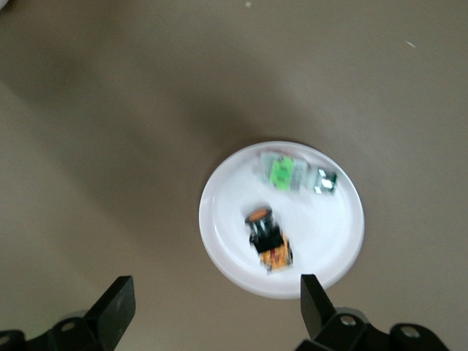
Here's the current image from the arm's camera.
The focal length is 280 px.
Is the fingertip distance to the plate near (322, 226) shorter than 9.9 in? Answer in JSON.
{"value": true}
